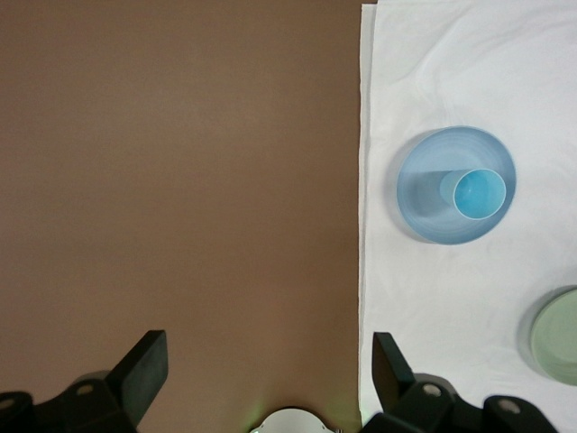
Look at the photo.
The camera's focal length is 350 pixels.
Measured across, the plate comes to 20 cm.
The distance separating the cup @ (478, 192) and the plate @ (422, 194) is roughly 9 cm.
